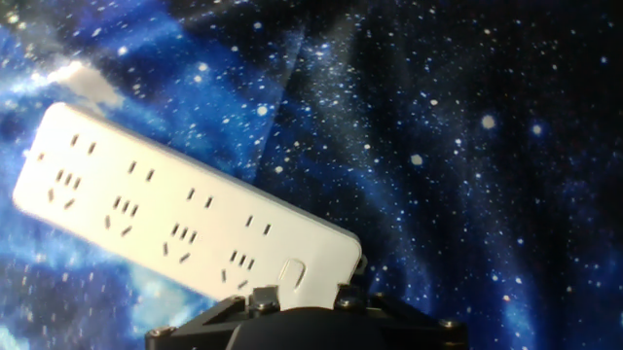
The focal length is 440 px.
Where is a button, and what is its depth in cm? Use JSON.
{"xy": [293, 271], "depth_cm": 28.5}
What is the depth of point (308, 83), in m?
0.307
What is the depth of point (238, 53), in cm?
30.6
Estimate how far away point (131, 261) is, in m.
0.319
